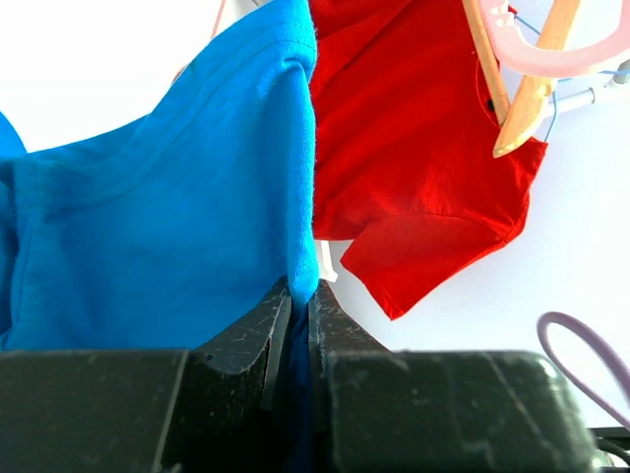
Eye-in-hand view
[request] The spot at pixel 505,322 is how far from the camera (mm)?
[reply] 656 mm
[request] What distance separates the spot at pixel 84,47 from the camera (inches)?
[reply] 12.2 in
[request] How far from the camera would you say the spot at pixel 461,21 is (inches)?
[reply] 20.7 in
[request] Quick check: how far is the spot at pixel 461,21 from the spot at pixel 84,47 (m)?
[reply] 0.468 m
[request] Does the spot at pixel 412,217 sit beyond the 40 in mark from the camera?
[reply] nope
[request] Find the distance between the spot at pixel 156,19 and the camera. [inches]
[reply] 16.1 in
